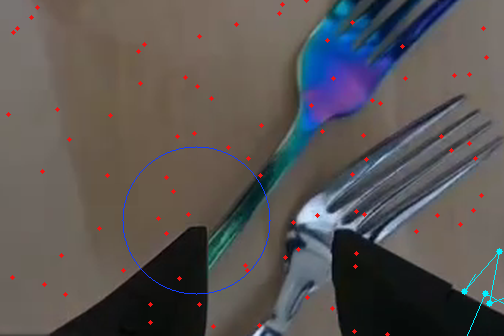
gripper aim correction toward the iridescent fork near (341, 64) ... Right: 2.0 cm, up: 3.7 cm
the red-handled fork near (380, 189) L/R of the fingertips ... Right
